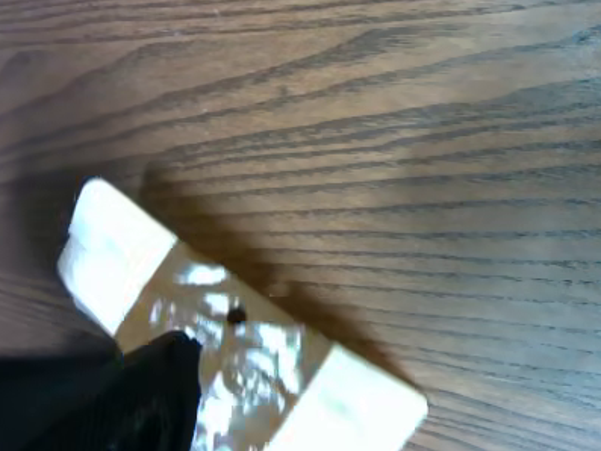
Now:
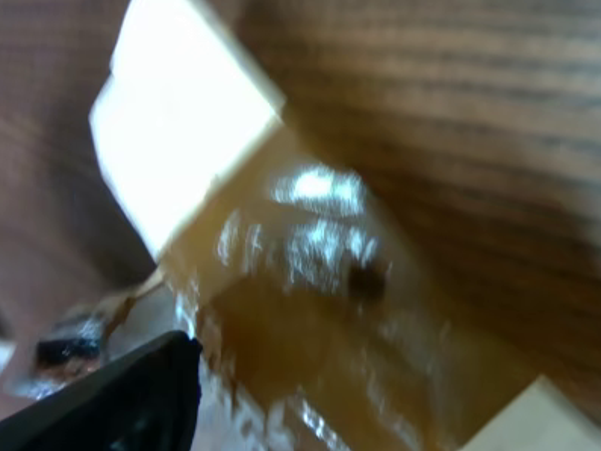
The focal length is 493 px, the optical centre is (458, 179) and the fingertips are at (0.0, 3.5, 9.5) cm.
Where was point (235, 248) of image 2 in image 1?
[161, 315]
